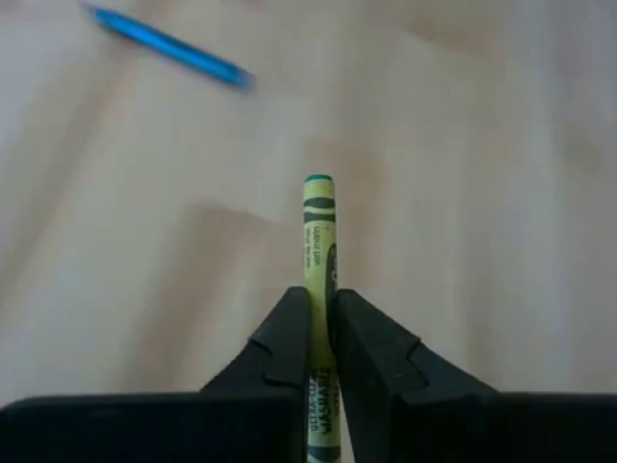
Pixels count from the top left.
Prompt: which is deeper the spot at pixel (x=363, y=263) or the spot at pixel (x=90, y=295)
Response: the spot at pixel (x=363, y=263)

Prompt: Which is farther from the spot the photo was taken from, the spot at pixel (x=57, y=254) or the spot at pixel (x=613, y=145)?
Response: the spot at pixel (x=613, y=145)

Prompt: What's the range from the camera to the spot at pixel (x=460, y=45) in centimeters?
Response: 25.2 centimetres

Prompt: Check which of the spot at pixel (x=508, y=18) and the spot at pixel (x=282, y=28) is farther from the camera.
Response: the spot at pixel (x=508, y=18)

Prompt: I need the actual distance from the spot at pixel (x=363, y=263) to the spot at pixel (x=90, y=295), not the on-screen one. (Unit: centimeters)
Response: 11.3 centimetres

